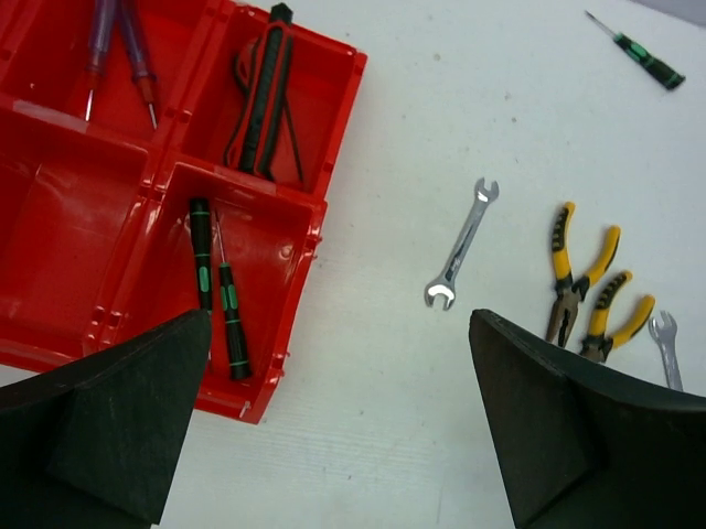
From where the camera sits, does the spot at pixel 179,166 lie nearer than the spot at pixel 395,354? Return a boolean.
true
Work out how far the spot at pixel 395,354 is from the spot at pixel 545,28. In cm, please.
41.8 cm
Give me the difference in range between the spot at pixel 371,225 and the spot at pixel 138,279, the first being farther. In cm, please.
12.7 cm
